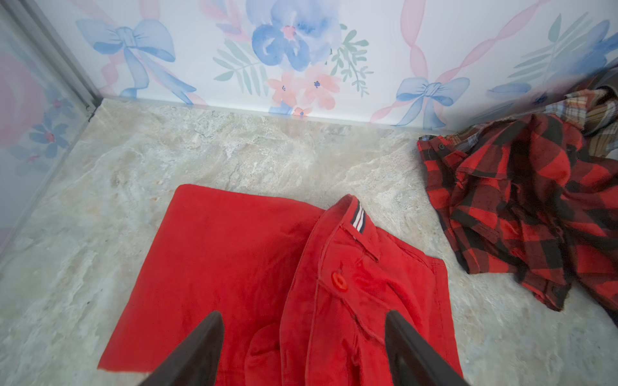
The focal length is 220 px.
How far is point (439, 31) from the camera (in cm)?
36.1
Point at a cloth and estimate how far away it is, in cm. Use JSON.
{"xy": [303, 275], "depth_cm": 21.6}
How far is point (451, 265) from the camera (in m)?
0.351
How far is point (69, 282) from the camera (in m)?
0.271
